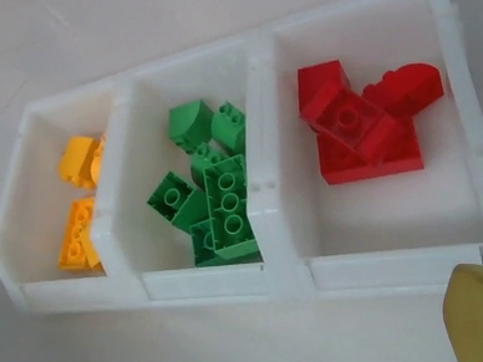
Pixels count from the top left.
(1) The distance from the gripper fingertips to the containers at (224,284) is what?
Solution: 22.9 cm
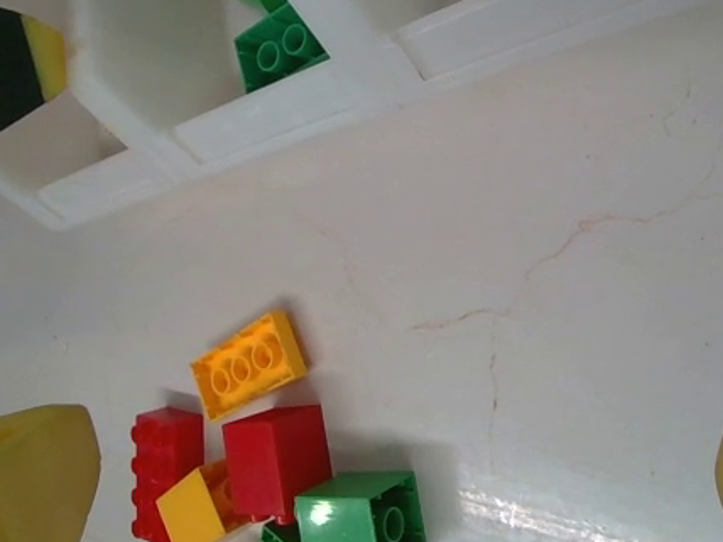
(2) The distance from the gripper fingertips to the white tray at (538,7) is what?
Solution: 15.0 cm
